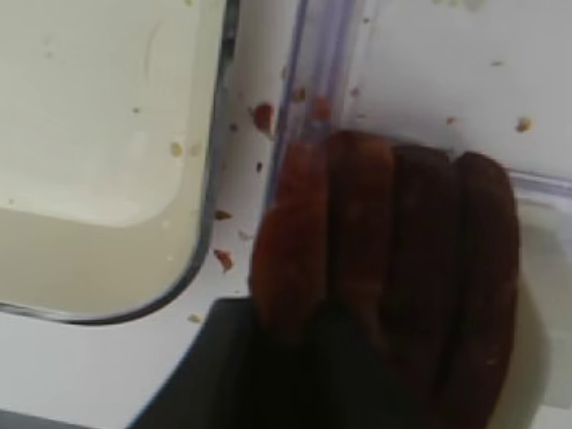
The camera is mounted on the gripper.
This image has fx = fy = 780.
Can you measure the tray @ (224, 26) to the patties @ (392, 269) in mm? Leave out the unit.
53
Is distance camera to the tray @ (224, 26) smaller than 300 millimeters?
Yep.
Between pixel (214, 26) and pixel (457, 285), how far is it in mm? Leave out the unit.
74
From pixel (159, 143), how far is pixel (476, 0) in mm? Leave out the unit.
76
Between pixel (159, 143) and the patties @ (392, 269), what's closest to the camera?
patties @ (392, 269)
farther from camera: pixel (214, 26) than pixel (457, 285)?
Yep.
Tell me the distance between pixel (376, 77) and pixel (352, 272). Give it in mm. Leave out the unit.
55
